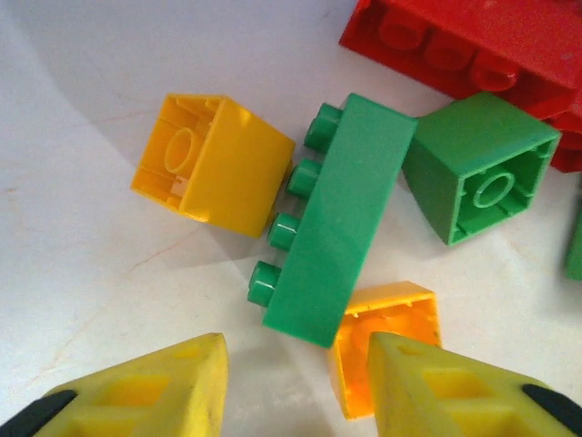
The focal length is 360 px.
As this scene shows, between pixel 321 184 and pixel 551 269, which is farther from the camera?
pixel 551 269

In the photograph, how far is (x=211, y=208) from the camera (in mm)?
92

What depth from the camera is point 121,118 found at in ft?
0.375

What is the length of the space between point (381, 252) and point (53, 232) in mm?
108

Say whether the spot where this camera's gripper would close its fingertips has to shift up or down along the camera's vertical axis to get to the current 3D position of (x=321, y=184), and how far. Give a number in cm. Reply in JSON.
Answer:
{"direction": "up", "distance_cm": 4.3}

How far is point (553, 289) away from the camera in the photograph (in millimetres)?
129

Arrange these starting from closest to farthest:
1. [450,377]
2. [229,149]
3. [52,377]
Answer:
1. [450,377]
2. [229,149]
3. [52,377]

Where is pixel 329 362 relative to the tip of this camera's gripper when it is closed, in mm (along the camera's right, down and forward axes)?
(11, 12, 21)

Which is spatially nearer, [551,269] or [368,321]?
[368,321]

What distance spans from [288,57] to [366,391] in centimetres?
10.7

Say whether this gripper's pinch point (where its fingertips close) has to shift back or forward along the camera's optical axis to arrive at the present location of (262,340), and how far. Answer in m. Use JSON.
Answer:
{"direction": "forward", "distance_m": 0.026}

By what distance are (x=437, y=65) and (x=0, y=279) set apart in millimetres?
153

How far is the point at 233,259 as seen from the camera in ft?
0.388

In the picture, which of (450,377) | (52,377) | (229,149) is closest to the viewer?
(450,377)

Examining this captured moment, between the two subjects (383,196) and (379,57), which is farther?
(379,57)

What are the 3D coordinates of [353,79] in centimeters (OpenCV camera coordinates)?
(2.1, -4.7, 12.1)

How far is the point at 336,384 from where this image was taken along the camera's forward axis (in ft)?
0.358

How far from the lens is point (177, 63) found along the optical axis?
0.380ft

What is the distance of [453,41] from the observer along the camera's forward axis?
98 mm

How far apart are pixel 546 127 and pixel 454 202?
0.031 metres

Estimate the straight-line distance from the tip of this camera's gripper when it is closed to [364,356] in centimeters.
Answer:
2.5

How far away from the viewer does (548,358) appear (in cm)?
12.9

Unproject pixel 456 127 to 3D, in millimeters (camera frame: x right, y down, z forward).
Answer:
(48, -26, 104)

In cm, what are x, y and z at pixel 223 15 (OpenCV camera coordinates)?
(-2.2, -6.7, 11.7)

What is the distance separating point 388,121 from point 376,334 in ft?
0.174

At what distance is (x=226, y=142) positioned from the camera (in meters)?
0.091
